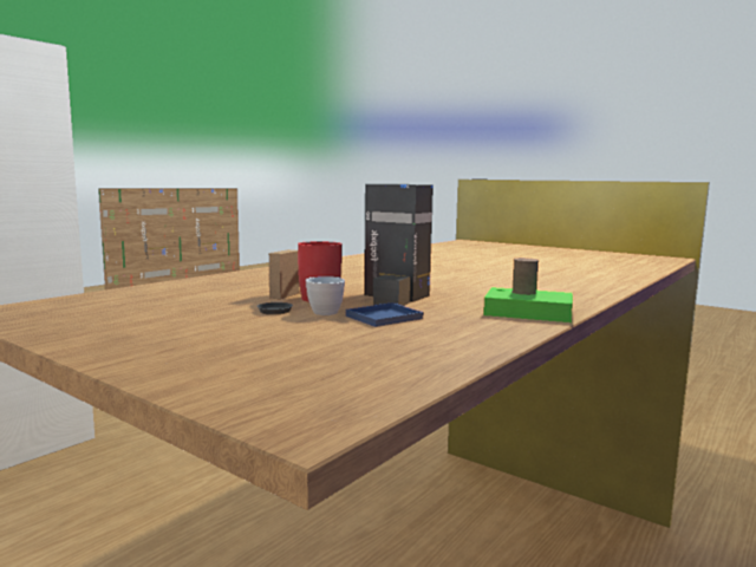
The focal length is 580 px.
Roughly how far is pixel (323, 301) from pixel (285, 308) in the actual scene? About 5.6 centimetres
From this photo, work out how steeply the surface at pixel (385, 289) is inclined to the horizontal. About 90 degrees
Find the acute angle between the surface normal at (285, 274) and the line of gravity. About 90 degrees
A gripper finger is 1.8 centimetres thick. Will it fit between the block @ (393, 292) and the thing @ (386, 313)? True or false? False
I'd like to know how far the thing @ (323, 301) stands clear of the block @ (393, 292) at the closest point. About 5.7 centimetres
